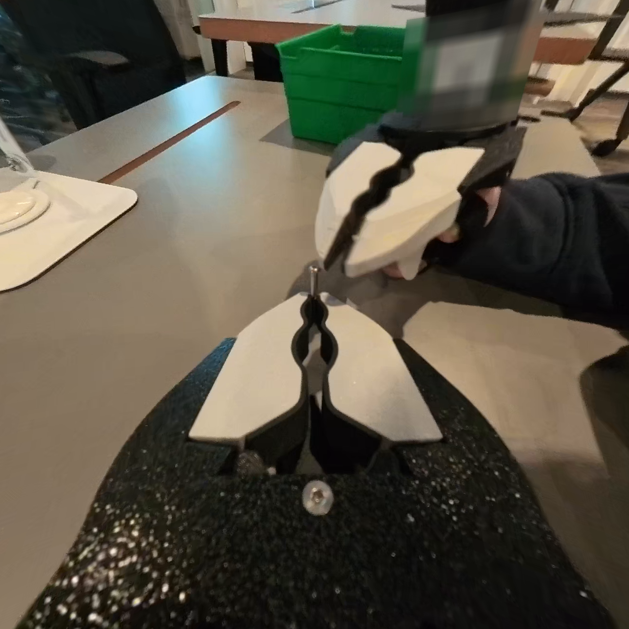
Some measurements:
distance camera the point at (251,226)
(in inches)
Roughly 10.8 in.
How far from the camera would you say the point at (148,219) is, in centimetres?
28.1 cm from the camera.
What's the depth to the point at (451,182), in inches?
Depth: 4.4 in.
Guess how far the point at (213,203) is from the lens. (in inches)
That's 11.8 in.
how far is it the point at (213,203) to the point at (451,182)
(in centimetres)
I get 26.4 cm.
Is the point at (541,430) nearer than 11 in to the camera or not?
yes
